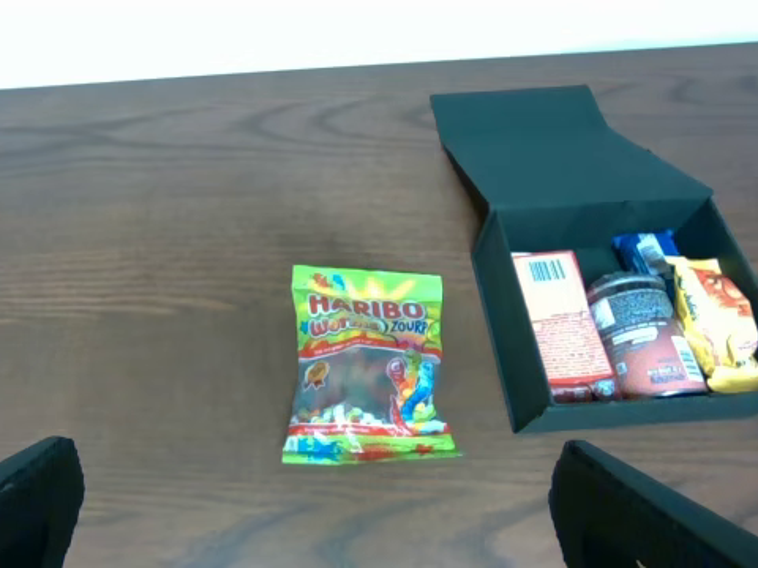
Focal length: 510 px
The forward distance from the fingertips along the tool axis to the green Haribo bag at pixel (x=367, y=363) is 290 millimeters.
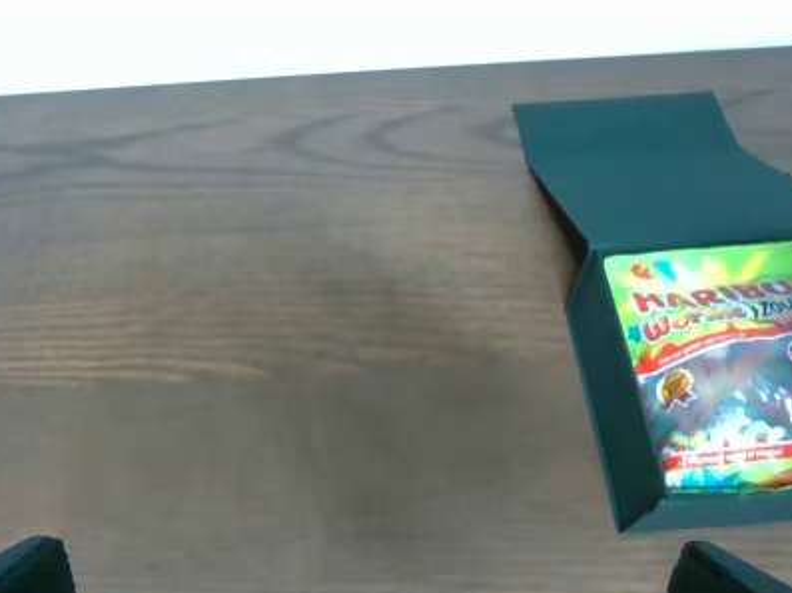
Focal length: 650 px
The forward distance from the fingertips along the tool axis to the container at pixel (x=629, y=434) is 282 millimeters.
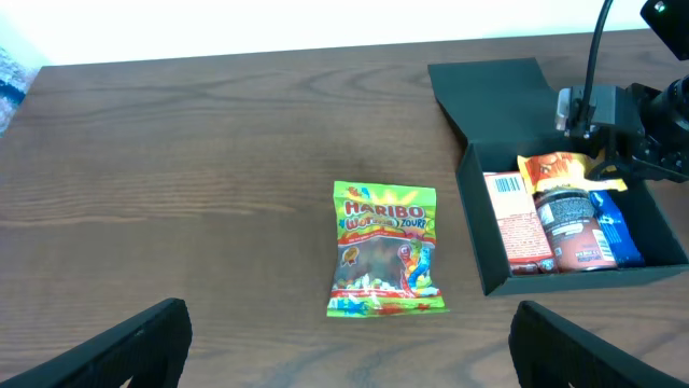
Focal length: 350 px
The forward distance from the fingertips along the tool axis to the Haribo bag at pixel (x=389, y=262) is 276 millimeters.
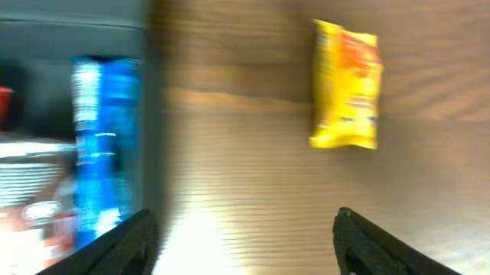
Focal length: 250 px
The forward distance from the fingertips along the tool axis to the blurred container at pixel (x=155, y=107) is 149 millimeters.
